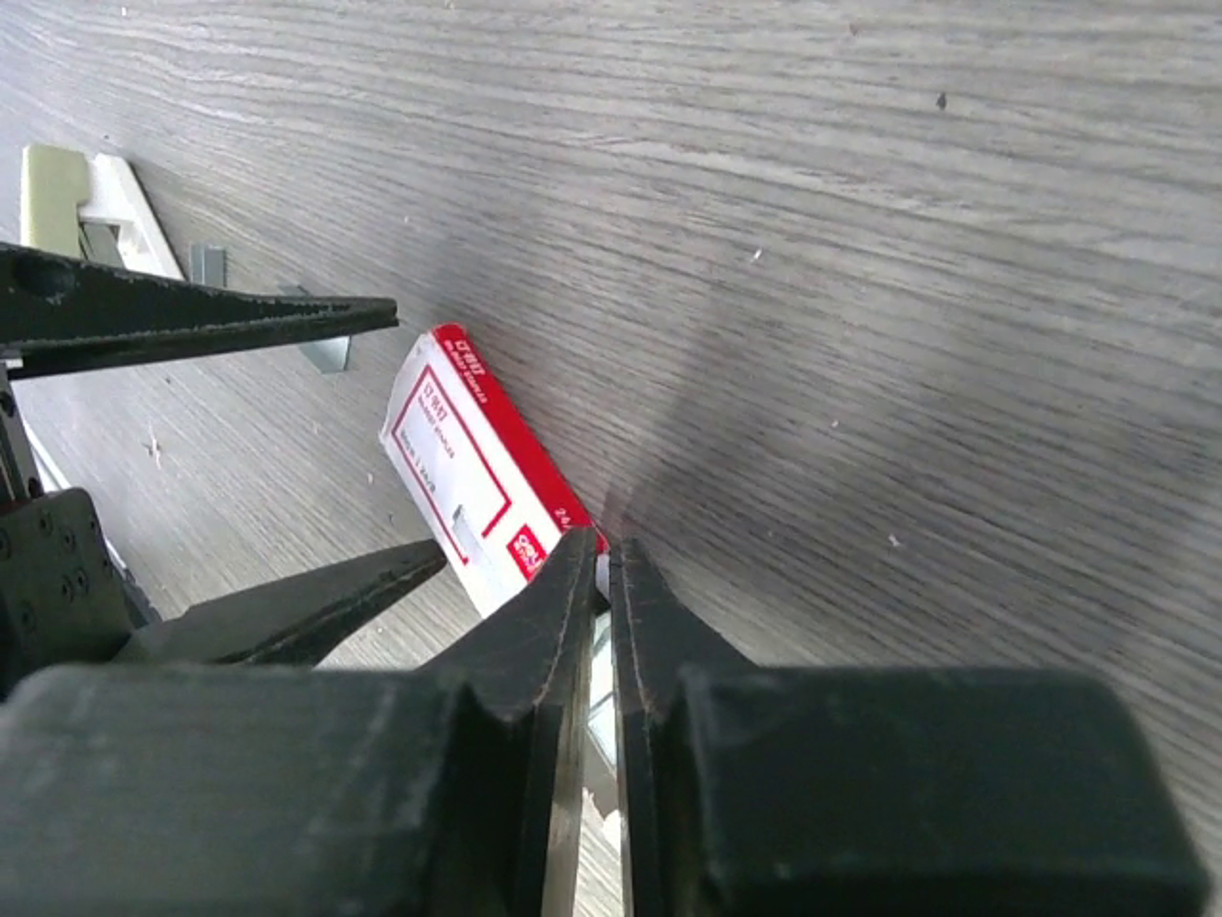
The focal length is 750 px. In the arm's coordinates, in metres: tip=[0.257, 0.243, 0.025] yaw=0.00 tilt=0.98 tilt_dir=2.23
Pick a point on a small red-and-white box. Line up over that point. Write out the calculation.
Small red-and-white box: at (499, 505)
Where the gripper would land: (636, 537)
Offset right in the image ≈ -0.029 m
Offset up in the image ≈ 0.004 m
Image right, in the arm's axes = (cos(yaw), sin(yaw)) = (cos(0.00), sin(0.00)) = (1.000, 0.000)
Image up, in the arm's axes = (-sin(yaw), cos(yaw)) = (0.000, 1.000)
Move = offset right × image right + offset up × image up = -0.029 × (1.000, 0.000) + 0.004 × (0.000, 1.000) = (-0.029, 0.004) m
Goal = tip + move = (0.257, 0.243) + (-0.029, 0.004) = (0.228, 0.247) m
Length of the move = √((-0.029)² + 0.004²) = 0.029 m
Already lined up (within 0.02 m)? 0.029 ≥ 0.02, so no
